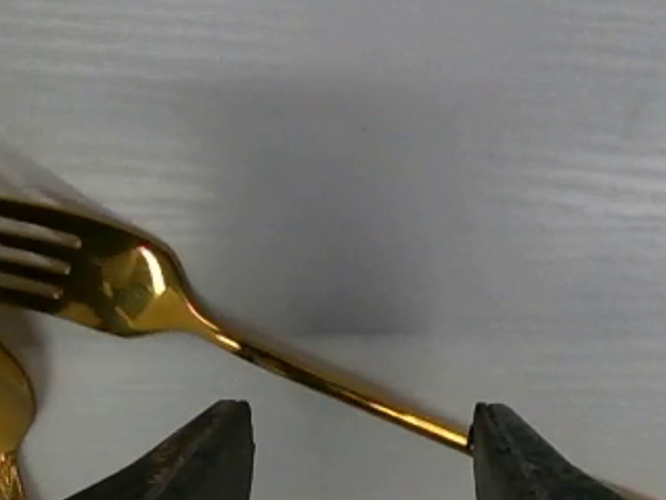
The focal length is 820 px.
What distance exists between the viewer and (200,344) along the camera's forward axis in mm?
166

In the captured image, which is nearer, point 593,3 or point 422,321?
point 593,3

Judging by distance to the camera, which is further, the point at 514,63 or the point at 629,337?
the point at 629,337

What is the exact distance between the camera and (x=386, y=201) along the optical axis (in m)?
0.15

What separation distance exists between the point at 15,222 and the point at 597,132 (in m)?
0.11

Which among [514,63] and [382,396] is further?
[382,396]

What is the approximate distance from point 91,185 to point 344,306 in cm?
5.2

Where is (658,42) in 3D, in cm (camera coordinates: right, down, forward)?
(5.6, -3.5, 14.0)

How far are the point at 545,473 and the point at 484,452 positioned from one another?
0.097ft

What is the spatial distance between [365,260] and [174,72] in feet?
0.16

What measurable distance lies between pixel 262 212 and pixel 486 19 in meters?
0.05

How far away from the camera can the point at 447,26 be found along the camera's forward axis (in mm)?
140

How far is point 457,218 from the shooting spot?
154 mm

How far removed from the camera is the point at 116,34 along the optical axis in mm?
142

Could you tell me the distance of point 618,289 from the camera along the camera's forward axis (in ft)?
0.52

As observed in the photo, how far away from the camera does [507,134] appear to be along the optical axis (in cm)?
14.7

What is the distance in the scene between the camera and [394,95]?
14.5cm

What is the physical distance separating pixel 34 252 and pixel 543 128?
9.6 centimetres

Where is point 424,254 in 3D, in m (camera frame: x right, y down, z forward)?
(0.018, 0.001, 0.157)

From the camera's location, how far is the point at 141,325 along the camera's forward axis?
163mm

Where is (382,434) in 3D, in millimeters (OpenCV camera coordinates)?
(11, 40, 175)
